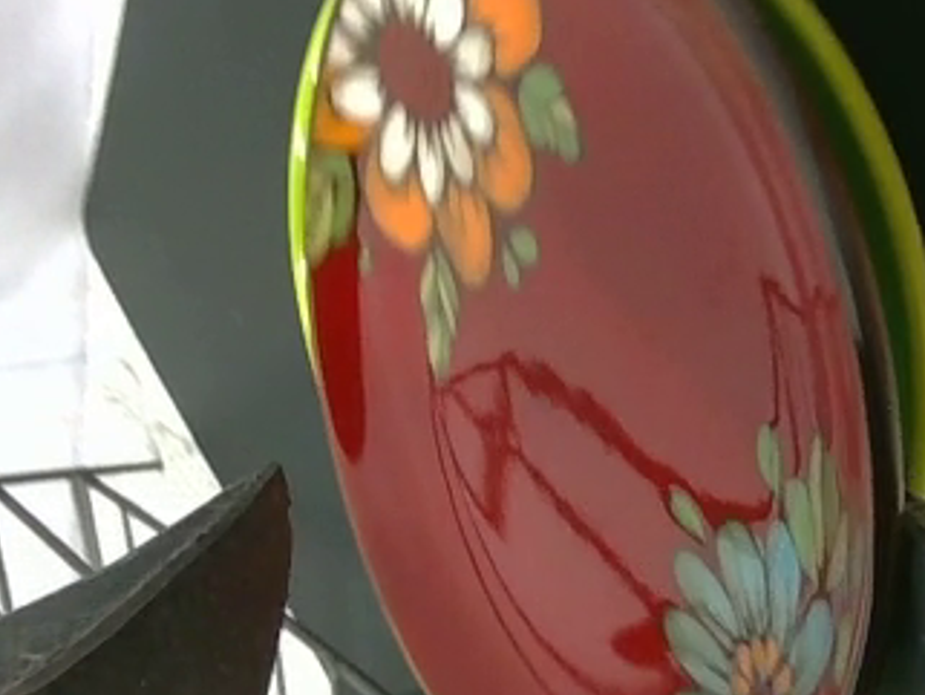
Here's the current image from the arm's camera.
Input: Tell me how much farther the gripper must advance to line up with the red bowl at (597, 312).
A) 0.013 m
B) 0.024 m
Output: B
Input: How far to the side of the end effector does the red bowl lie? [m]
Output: Right by 0.004 m.
